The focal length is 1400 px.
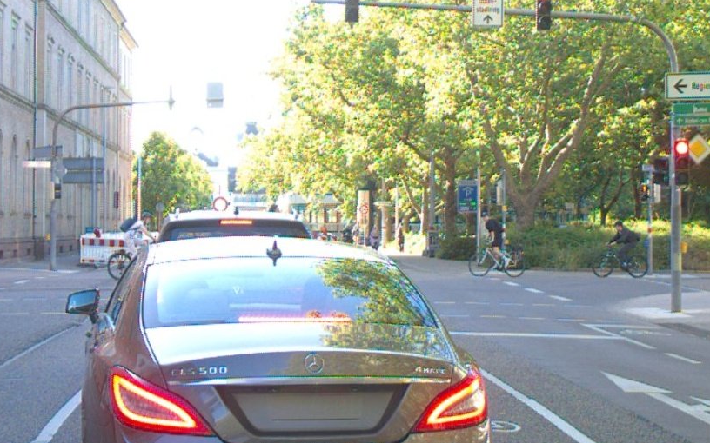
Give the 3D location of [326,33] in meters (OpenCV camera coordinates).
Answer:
(-1.47, -9.27, 72.53)

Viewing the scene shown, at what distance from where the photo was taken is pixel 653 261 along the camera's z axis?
47.2 metres

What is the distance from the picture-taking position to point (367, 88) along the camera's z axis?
67.0 meters

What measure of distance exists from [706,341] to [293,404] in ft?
51.9

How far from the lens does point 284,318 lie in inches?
240

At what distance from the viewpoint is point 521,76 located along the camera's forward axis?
53708 mm

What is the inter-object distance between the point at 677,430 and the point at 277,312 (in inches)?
228

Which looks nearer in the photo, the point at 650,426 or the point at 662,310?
the point at 650,426

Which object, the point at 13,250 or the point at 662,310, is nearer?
the point at 662,310

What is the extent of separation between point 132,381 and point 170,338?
0.42 m

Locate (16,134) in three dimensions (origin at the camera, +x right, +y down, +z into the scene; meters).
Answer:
(-12.51, -3.08, 51.30)

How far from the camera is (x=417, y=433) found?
574 cm

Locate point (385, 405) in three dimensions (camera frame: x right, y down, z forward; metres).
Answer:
(0.12, 0.70, 5.60)

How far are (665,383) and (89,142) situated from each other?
5888cm

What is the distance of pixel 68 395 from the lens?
1258cm

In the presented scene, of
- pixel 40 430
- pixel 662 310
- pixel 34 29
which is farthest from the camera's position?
pixel 34 29

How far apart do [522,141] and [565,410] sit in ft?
138

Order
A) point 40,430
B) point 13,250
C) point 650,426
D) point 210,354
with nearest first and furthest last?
point 210,354 < point 40,430 < point 650,426 < point 13,250

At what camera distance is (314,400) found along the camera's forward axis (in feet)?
18.7

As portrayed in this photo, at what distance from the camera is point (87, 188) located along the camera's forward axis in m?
72.4

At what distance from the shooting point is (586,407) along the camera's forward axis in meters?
12.2

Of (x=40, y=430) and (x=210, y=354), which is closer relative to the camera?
(x=210, y=354)

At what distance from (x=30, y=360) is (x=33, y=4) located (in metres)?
41.3
